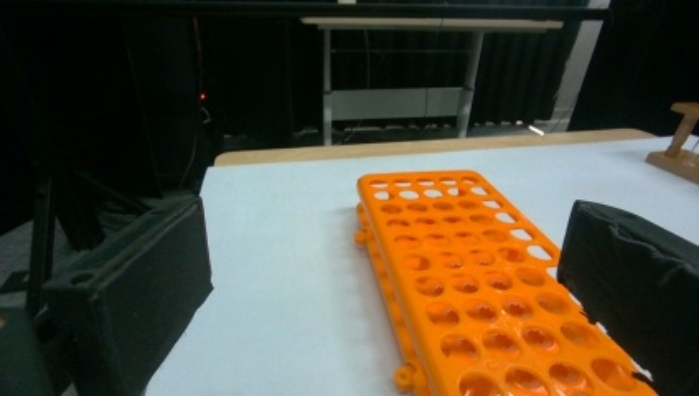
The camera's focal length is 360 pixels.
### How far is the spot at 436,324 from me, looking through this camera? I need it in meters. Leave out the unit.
0.191

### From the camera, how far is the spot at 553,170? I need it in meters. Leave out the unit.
0.481

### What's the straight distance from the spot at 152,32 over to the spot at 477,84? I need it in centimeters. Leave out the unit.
190.9

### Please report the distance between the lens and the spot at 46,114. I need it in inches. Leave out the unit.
42.8

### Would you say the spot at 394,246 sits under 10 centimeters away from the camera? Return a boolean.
False

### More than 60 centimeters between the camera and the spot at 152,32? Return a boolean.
True

